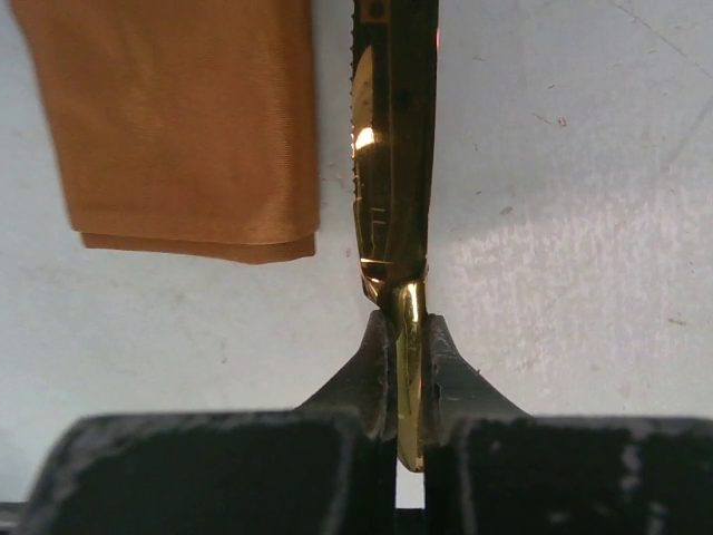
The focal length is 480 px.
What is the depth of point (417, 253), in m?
0.128
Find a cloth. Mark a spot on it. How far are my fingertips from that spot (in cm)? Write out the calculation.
Where the fingertips would meet: at (416, 326), depth ~ 14.9 cm
Cloth: at (177, 77), depth ~ 13.7 cm
Forward = object depth - fingertip depth = 13.7 - 14.9 = -1.2 cm
Right of the fingertips ~ -6.9 cm
Down from the fingertips ~ -7.3 cm
Distance = sqrt(forward**2 + right**2 + down**2) = sqrt((-1.2)**2 + (-6.9)**2 + (-7.3)**2) = 10.1 cm
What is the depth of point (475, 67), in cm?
14.0
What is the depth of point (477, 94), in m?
0.144
